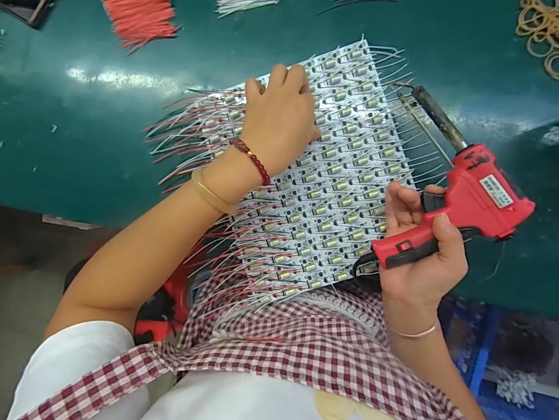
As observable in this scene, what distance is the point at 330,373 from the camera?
0.726 ft

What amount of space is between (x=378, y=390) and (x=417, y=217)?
0.606 feet

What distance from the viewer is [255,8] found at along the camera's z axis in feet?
1.146

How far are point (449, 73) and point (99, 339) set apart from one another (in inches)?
19.01

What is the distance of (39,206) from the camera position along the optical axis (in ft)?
1.290

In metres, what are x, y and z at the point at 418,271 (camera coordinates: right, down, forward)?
(0.148, 0.065, 0.286)

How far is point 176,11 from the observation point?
1.166 feet

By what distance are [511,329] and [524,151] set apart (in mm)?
916

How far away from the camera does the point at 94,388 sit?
19.3 cm

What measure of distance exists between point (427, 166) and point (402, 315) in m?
0.184

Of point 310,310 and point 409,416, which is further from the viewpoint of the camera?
point 310,310

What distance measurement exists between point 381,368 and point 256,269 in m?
0.178

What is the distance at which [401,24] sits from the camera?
1.111ft

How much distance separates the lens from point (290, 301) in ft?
1.225

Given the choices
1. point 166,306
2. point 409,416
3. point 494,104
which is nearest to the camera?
point 409,416

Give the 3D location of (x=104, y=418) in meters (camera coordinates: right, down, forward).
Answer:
(-0.121, 0.144, 0.185)

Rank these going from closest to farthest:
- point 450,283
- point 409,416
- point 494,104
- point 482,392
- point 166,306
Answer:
1. point 409,416
2. point 450,283
3. point 494,104
4. point 166,306
5. point 482,392

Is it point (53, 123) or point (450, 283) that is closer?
point (450, 283)

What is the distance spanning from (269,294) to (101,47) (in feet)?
1.365

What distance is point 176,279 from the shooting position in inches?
27.73

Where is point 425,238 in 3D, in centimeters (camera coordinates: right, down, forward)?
(15.4, 3.0, 28.4)

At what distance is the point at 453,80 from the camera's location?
1.110 feet

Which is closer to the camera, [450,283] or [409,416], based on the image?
[409,416]
